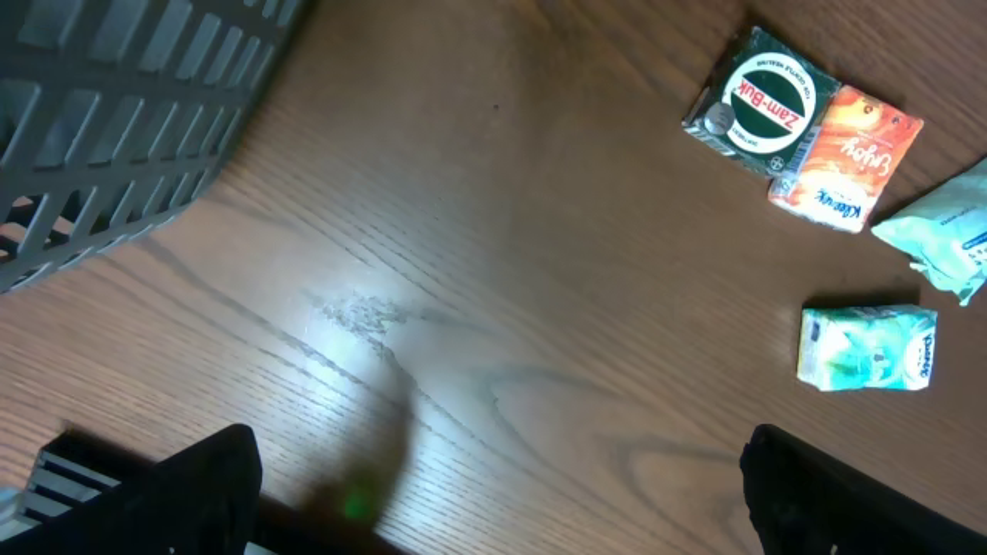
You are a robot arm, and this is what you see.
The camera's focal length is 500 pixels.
The forward offset of the orange box @ <847, 154> from the gripper's fingertips along the gripper's pointing direction is 22.2 centimetres.
The forward offset of the tissue pack @ <867, 343> from the gripper's fingertips along the gripper's pointing direction is 19.7 centimetres.
The forward offset of the Zam-Buk box @ <767, 111> from the gripper's fingertips along the gripper's pointing direction is 23.2 centimetres.
The TCP must translate sideways to align with the orange box @ <847, 154>, by 20.5 centimetres to the right.
